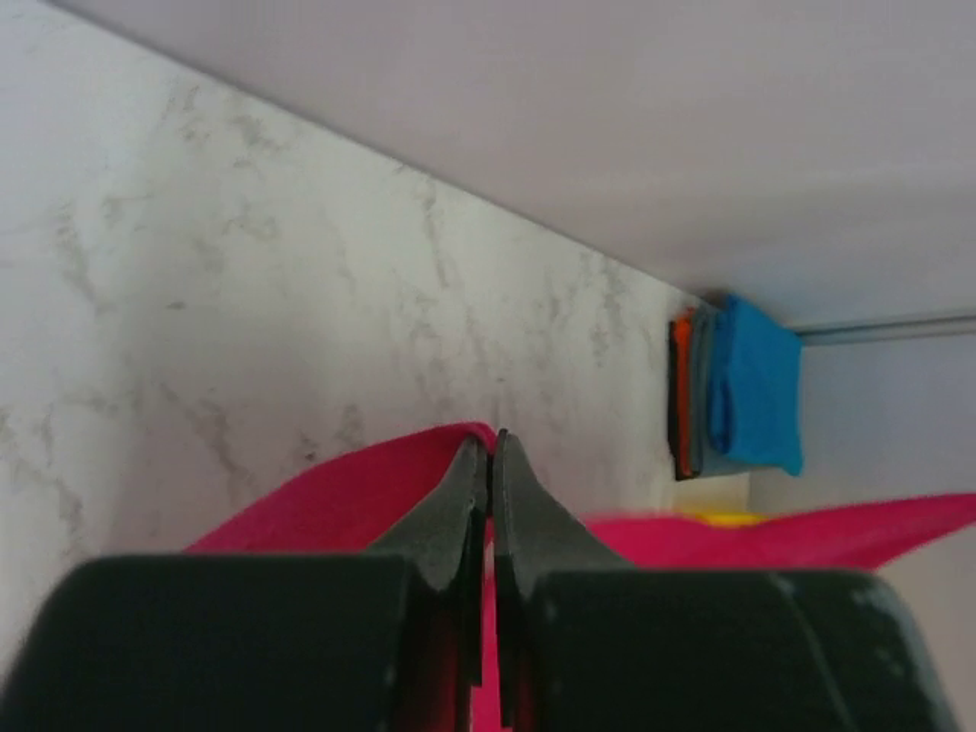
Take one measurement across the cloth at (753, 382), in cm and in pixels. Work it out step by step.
Actual span ≈ 21.2 cm
Endpoints: (753, 306), (755, 464)
Apparent span = √((755 - 753)² + (464 - 306)²) = 158 px
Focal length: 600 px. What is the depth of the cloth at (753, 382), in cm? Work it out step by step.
Distance from the camera = focal length · actual span / apparent span = 600 · 21.2 / 158 = 80.5 cm
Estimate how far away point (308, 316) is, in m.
0.473
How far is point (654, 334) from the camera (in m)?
0.774
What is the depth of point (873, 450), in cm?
85.1
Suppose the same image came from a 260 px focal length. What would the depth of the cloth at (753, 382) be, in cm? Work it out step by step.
Distance from the camera = focal length · actual span / apparent span = 260 · 21.2 / 158 = 34.9 cm
